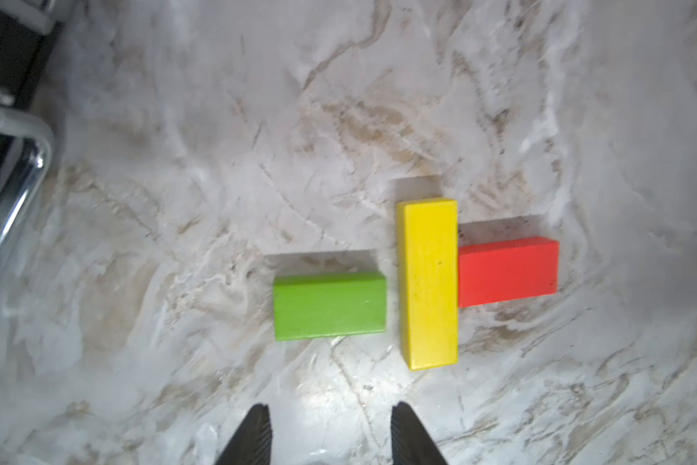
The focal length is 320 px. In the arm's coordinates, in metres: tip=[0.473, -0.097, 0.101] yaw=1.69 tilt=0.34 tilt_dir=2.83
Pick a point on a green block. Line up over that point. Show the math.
Green block: pixel (333, 304)
Where the gripper would land: (311, 314)
Offset right in the picture ≈ 0.012 m
Offset up in the picture ≈ 0.005 m
Picture right, in the arm's axes = (cos(yaw), sin(yaw)) = (cos(1.69), sin(1.69)) = (-0.119, 0.993)
Picture up, in the arm's axes = (-sin(yaw), cos(yaw)) = (-0.993, -0.119)
Move = offset right × picture right + offset up × picture up = 0.012 × (-0.119, 0.993) + 0.005 × (-0.993, -0.119) = (-0.006, 0.011) m
New position = tip + move = (0.473, -0.097) + (-0.006, 0.011) = (0.467, -0.086) m
Length of the move = √((-0.006)² + 0.011²) = 0.013 m
Already lined up (within 0.02 m)? 0.013 < 0.02, so yes
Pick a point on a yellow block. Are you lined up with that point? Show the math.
Yellow block: pixel (429, 232)
Where the gripper would land: (311, 314)
Offset right in the picture ≈ 0.062 m
Offset up in the picture ≈ 0.039 m
Picture right, in the arm's axes = (cos(yaw), sin(yaw)) = (cos(1.69), sin(1.69)) = (-0.119, 0.993)
Picture up, in the arm's axes = (-sin(yaw), cos(yaw)) = (-0.993, -0.119)
Move = offset right × picture right + offset up × picture up = 0.062 × (-0.119, 0.993) + 0.039 × (-0.993, -0.119) = (-0.046, 0.057) m
New position = tip + move = (0.473, -0.097) + (-0.046, 0.057) = (0.427, -0.040) m
Length of the move = √((-0.046)² + 0.057²) = 0.073 m
Lined up (within 0.02 m)? 0.073 ≥ 0.02, so no
